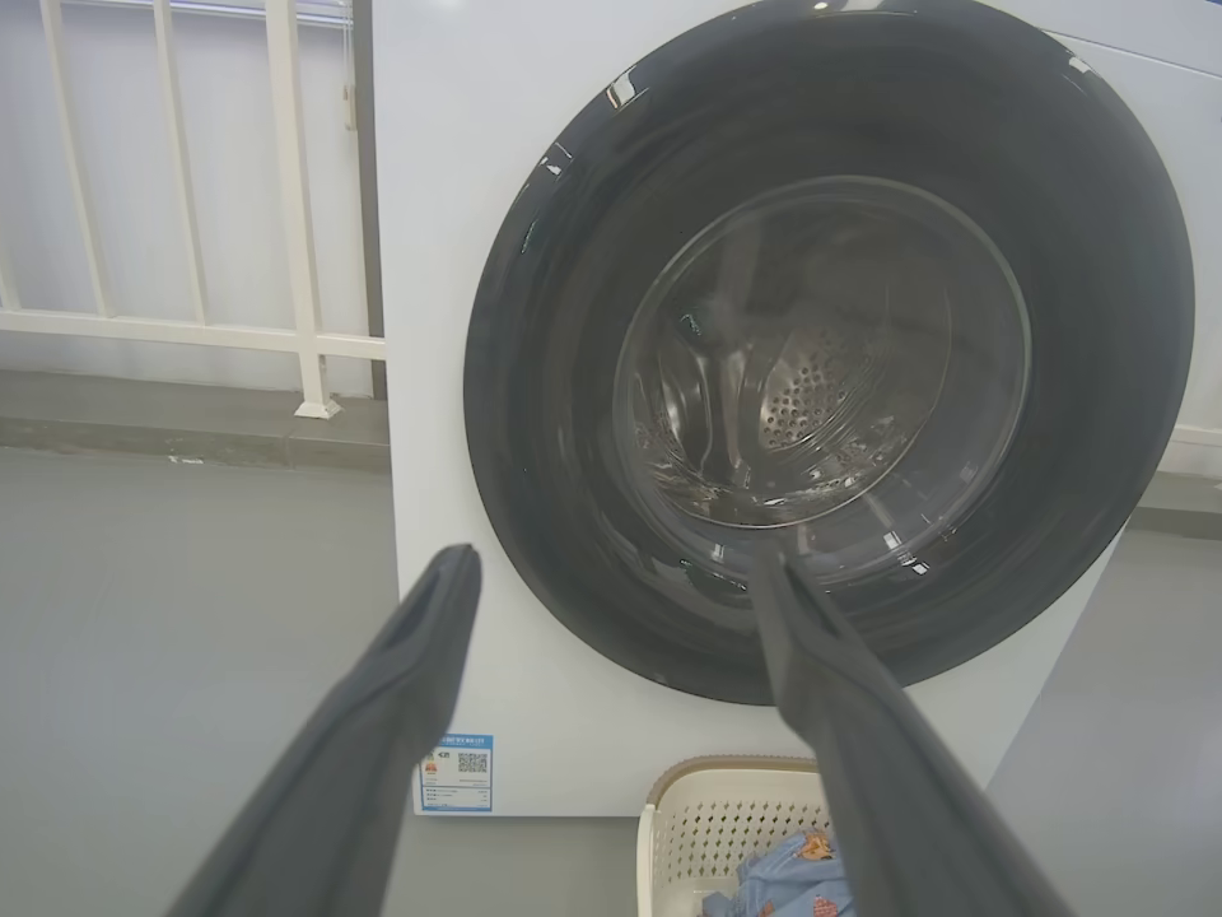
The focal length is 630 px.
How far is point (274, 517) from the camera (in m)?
1.13
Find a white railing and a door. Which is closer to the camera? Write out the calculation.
White railing: pixel (74, 320), depth ≈ 124.2 cm
Door: pixel (556, 419), depth ≈ 42.6 cm
Comparison: 42.6 < 124.2
Answer: door
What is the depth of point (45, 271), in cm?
121.2
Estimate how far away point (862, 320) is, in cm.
46.4
